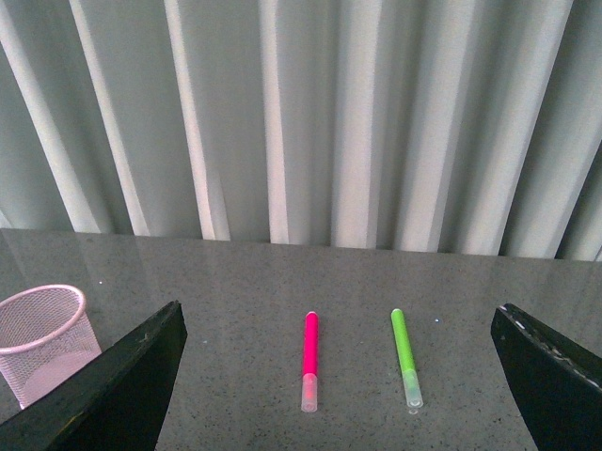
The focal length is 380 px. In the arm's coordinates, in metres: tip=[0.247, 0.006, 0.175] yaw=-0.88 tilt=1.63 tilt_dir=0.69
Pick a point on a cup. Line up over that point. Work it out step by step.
Cup: at (46, 339)
Where the gripper would land: below the picture
Gap right in the picture ≈ -0.230 m
Gap up in the picture ≈ 0.159 m
Picture right, in the arm's axes = (cos(yaw), sin(yaw)) = (cos(-0.88), sin(-0.88)) = (0.637, -0.771)
Picture up, in the arm's axes = (-sin(yaw), cos(yaw)) = (0.771, 0.637)
Move = gap right * picture right + gap up * picture up = -0.230 * (0.637, -0.771) + 0.159 * (0.771, 0.637) = (-0.024, 0.279) m
New position = tip + move = (0.247, 0.006) + (-0.024, 0.279) = (0.223, 0.285) m
Length of the move = sqrt((-0.024)^2 + 0.279^2) = 0.280 m
Already lined up (within 0.02 m)? 0.280 >= 0.02, so no
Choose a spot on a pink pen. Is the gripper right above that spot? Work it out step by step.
Pink pen: at (309, 371)
Where the gripper would land: below the picture
Gap right in the picture ≈ -0.007 m
Gap up in the picture ≈ 0.211 m
Picture right, in the arm's axes = (cos(yaw), sin(yaw)) = (cos(-0.88), sin(-0.88)) = (0.637, -0.771)
Picture up, in the arm's axes = (-sin(yaw), cos(yaw)) = (0.771, 0.637)
Move = gap right * picture right + gap up * picture up = -0.007 * (0.637, -0.771) + 0.211 * (0.771, 0.637) = (0.158, 0.140) m
New position = tip + move = (0.247, 0.006) + (0.158, 0.140) = (0.405, 0.146) m
Length of the move = sqrt(0.158^2 + 0.140^2) = 0.211 m
Lined up (within 0.02 m)? 0.211 >= 0.02, so no
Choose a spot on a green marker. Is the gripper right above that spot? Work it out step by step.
Green marker: at (406, 369)
Where the gripper would land: below the picture
Gap right in the picture ≈ 0.097 m
Gap up in the picture ≈ 0.215 m
Picture right, in the arm's axes = (cos(yaw), sin(yaw)) = (cos(-0.88), sin(-0.88)) = (0.637, -0.771)
Picture up, in the arm's axes = (-sin(yaw), cos(yaw)) = (0.771, 0.637)
Move = gap right * picture right + gap up * picture up = 0.097 * (0.637, -0.771) + 0.215 * (0.771, 0.637) = (0.228, 0.062) m
New position = tip + move = (0.247, 0.006) + (0.228, 0.062) = (0.475, 0.068) m
Length of the move = sqrt(0.228^2 + 0.062^2) = 0.236 m
Lined up (within 0.02 m)? 0.236 >= 0.02, so no
